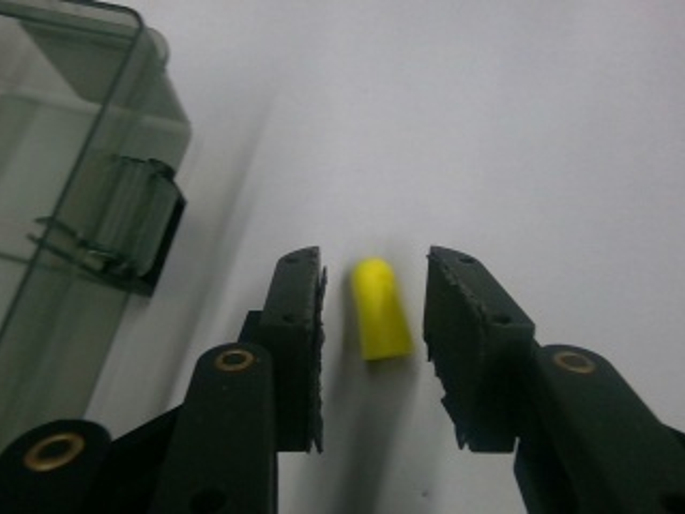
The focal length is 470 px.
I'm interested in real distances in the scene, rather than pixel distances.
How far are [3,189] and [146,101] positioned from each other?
0.197 feet

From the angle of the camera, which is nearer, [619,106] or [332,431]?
[332,431]

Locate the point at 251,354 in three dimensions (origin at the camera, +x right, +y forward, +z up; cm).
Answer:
(-1.3, 6.8, -1.4)

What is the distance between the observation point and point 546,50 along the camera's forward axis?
148 mm

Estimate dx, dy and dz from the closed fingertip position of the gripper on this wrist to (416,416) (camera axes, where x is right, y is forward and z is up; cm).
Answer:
(1.1, 0.2, -3.2)

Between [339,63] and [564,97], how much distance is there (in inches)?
2.75

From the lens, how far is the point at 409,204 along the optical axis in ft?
0.432

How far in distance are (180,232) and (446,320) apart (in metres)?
0.078

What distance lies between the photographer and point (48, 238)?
82mm

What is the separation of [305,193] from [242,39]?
57 millimetres

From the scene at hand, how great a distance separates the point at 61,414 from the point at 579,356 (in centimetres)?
10.4

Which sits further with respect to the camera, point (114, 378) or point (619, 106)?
point (619, 106)

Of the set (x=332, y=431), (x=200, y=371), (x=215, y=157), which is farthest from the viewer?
(x=215, y=157)

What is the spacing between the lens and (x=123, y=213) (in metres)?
0.093

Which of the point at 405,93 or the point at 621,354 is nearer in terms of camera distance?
the point at 621,354

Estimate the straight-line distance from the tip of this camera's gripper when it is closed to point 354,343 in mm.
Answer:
17

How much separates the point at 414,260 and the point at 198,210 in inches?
2.42

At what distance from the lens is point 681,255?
5.10 inches

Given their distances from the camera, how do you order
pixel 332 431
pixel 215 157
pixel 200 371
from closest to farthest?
pixel 200 371, pixel 332 431, pixel 215 157

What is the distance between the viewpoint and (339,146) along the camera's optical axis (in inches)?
5.36

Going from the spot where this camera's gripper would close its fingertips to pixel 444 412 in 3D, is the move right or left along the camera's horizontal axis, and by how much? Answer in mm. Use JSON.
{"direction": "right", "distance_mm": 18}

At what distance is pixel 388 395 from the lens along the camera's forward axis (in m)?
0.117

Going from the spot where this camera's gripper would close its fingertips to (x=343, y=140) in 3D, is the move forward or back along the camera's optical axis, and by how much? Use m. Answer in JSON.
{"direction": "forward", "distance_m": 0.023}

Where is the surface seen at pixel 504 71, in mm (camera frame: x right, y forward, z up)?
(50, 145, 58)

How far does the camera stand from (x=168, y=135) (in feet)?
0.385

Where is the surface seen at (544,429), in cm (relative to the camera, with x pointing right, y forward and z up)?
(2.7, 6.1, -2.3)

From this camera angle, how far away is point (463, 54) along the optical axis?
14.7 centimetres
